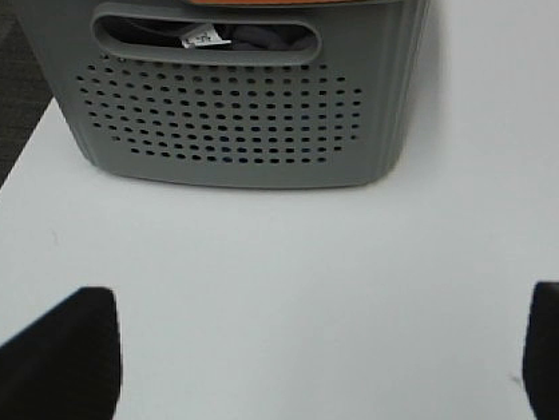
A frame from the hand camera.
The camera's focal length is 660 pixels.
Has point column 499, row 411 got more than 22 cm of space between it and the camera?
yes

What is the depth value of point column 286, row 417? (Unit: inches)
14.6 in

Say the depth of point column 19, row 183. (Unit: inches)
18.9 in

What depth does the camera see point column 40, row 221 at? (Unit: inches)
18.0 in

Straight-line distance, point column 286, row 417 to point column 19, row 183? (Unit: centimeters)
25.3 cm

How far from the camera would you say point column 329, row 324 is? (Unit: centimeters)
40.3 cm

